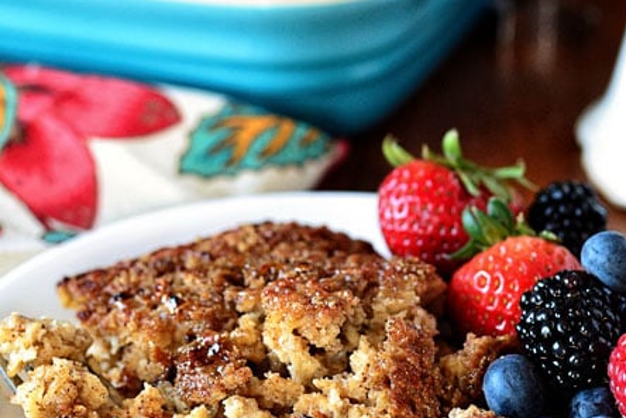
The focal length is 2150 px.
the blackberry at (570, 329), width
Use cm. Roughly 2.7 cm
